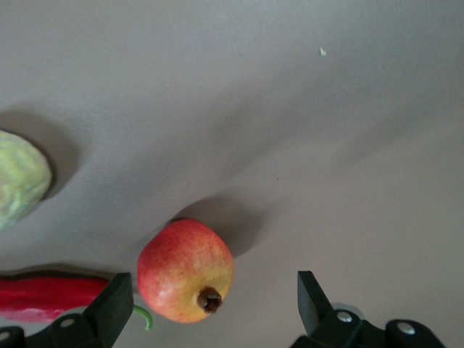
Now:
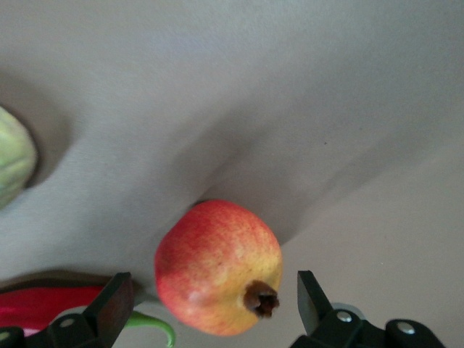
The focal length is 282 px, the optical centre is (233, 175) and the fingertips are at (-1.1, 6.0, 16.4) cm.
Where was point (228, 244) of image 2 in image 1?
[189, 259]
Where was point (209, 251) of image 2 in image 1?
[175, 263]
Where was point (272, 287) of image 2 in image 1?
[218, 292]
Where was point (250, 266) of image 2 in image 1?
[204, 276]
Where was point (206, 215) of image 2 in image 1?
[177, 234]
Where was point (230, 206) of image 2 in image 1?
[196, 228]
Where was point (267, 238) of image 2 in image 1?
[221, 255]
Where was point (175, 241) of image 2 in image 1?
[152, 252]
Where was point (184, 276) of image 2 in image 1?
[156, 279]
